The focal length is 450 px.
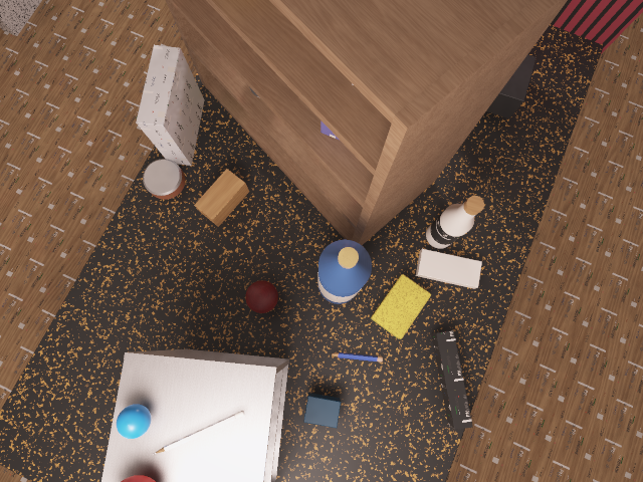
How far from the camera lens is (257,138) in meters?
1.024

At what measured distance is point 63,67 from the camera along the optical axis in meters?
2.052

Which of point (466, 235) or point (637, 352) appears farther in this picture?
point (637, 352)

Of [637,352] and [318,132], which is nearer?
[318,132]

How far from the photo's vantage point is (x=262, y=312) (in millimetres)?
918

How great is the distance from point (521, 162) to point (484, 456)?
3.982 feet

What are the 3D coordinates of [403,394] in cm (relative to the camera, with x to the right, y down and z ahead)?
(16.7, 31.2, 92.4)

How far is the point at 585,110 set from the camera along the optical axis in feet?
6.664

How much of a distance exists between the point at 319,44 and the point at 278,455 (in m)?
0.763

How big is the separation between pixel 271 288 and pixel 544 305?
54.16 inches

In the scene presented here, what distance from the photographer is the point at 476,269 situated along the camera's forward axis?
95.6 centimetres

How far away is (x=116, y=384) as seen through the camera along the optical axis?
92.2 centimetres

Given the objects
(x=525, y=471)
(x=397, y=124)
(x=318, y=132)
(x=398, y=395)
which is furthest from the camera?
(x=525, y=471)

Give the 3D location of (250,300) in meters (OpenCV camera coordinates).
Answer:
(-0.141, 0.119, 0.903)

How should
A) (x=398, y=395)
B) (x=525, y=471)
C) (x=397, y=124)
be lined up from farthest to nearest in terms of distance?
1. (x=525, y=471)
2. (x=398, y=395)
3. (x=397, y=124)

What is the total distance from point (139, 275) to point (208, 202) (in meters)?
0.220

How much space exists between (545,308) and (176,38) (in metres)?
2.002

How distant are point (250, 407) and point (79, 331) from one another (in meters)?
0.519

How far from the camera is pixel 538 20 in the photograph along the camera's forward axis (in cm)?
45.5

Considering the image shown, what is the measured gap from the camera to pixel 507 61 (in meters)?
0.514

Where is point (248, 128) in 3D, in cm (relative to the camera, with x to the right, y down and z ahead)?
(-16.5, -25.7, 102.9)

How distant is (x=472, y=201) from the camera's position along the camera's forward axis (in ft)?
2.535

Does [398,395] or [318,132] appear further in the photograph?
[398,395]
